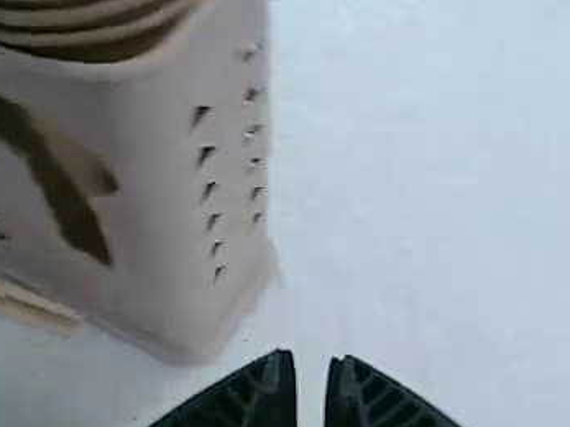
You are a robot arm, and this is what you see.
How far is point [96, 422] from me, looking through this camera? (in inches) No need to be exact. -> 11in
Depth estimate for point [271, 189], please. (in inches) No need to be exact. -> 13in
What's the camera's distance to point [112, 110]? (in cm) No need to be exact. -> 17cm
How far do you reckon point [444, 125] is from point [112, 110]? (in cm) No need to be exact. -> 23cm
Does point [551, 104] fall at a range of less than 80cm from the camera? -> yep
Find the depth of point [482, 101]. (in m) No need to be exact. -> 0.37m
